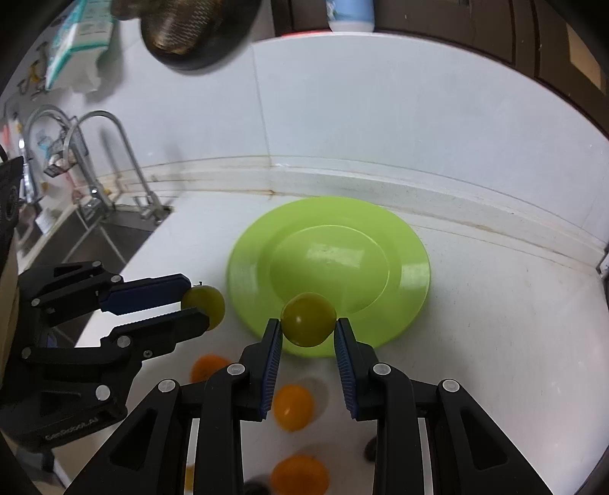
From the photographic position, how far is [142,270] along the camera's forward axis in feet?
0.915

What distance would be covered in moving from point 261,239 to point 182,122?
0.278m

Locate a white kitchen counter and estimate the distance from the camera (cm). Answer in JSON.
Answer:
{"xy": [495, 324], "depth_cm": 18.6}

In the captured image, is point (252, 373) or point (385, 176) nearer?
point (252, 373)

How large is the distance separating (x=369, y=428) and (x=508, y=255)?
0.966 ft

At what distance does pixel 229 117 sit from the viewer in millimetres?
296

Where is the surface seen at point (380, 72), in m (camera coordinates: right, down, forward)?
(0.084, -0.220, 0.198)

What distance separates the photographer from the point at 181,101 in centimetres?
28.3

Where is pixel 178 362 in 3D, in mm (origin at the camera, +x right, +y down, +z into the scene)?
(-127, 99, 190)

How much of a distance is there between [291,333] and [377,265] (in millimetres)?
160

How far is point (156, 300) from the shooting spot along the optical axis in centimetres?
12.3

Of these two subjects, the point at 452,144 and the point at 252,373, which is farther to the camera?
the point at 452,144

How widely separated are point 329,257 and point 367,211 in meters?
0.085

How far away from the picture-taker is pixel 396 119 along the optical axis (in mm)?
238

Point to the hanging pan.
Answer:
(190,30)

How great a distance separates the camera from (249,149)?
0.334 meters

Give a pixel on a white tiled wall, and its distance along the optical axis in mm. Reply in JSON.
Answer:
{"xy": [380, 114], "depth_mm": 239}

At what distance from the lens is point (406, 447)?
3.9 centimetres

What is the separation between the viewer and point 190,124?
318 mm

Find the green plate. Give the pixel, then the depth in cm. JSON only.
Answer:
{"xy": [328, 251], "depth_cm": 26.7}

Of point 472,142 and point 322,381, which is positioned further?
point 472,142

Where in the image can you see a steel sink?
(95,236)

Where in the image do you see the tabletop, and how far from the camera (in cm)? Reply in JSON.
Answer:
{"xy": [495, 304], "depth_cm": 20.0}
